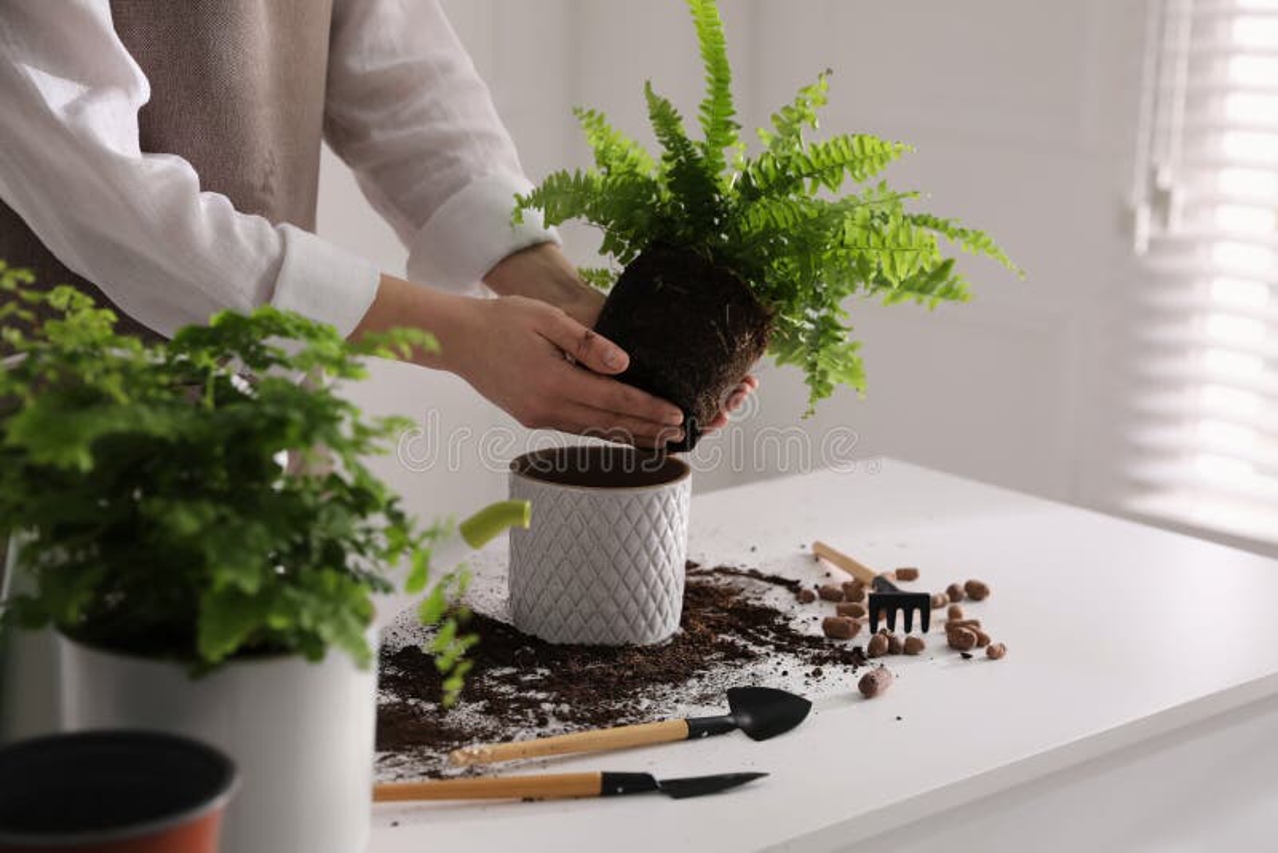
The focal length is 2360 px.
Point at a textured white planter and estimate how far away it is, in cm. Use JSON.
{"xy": [599, 545], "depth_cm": 146.6}
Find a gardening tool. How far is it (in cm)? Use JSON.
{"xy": [561, 786], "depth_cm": 127.7}
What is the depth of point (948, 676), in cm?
146.2
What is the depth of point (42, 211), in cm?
152.3
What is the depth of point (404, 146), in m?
1.835
